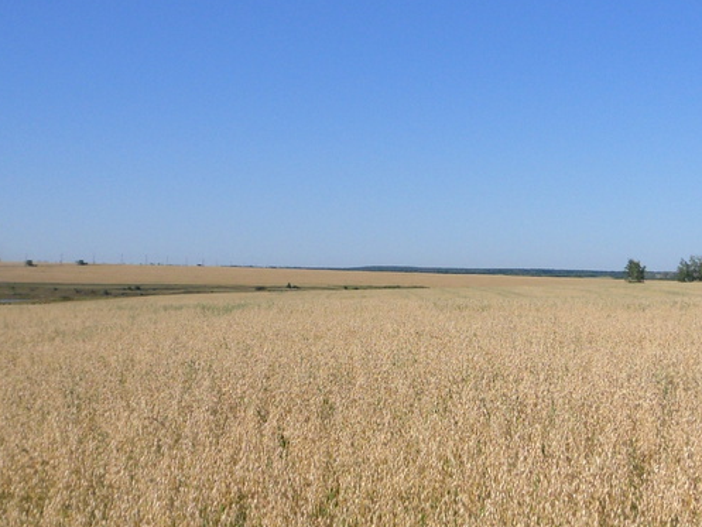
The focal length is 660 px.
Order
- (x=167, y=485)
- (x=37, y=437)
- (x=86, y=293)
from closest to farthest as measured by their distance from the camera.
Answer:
1. (x=167, y=485)
2. (x=37, y=437)
3. (x=86, y=293)

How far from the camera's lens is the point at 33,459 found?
6107 mm

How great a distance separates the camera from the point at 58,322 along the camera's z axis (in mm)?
23942

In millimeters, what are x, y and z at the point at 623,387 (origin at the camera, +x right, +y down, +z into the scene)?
(3917, 1799, 9083)

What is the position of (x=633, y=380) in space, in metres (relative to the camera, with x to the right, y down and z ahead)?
(4.40, 1.84, 9.85)

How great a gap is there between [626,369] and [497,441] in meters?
5.57

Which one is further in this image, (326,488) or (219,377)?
(219,377)

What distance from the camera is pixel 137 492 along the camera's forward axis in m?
5.15

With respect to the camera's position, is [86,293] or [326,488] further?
[86,293]

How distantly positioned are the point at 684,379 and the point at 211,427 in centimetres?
748

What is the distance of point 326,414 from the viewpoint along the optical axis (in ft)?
27.3

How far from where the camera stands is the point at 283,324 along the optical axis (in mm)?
21259

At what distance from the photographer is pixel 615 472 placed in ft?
17.4

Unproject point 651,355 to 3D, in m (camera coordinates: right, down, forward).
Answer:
(6.07, 1.88, 12.72)

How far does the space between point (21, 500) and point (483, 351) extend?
1018cm

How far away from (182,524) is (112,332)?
15.8 metres

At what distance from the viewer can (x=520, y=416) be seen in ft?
25.3

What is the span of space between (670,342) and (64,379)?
42.2ft

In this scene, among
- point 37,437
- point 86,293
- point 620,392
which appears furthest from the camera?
point 86,293

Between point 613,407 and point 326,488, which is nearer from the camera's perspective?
point 326,488

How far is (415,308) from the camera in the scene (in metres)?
30.3

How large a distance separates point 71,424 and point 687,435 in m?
6.60

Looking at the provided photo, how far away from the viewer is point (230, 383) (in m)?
10.2
